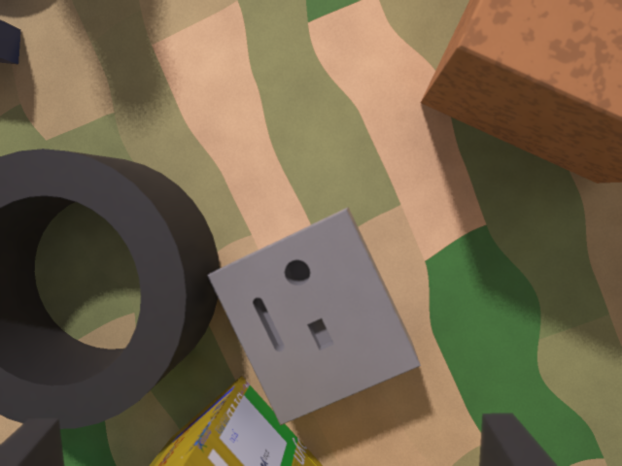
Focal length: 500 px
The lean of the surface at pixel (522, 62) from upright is 90°.
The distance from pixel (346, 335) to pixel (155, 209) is 9 centimeters.
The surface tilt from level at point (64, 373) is 90°.
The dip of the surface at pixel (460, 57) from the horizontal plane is 90°.
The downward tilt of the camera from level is 83°.
